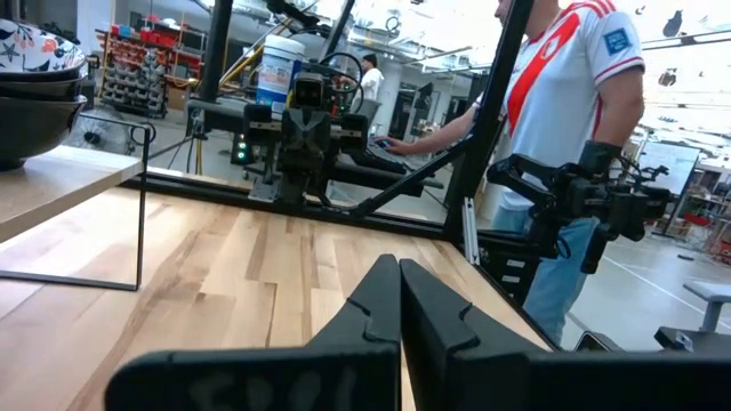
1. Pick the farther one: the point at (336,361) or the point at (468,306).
the point at (468,306)
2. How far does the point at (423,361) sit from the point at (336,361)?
approximately 0.047 metres
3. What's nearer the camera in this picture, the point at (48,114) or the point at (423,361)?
the point at (423,361)
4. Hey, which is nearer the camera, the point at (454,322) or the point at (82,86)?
the point at (454,322)
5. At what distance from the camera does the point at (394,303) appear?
approximately 0.076 metres
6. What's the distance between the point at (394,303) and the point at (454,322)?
approximately 0.013 metres
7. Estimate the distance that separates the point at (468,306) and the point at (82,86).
approximately 0.353 metres
